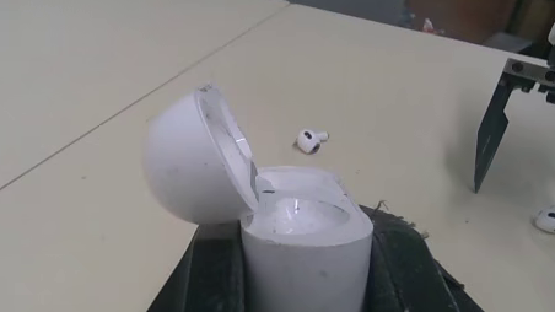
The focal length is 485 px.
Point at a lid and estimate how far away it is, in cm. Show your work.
Pixel: (188, 153)
Endpoints: (167, 109), (230, 221)
Size in the image = √((230 - 167)² + (221 - 109)²) = 129 px
True size ≈ 2.0 cm
Depth = focal length × true size / size in the image = 485 × 2.0 / 129 = 7.5 cm
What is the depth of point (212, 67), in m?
0.447
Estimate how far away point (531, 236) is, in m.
0.285
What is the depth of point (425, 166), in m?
0.336
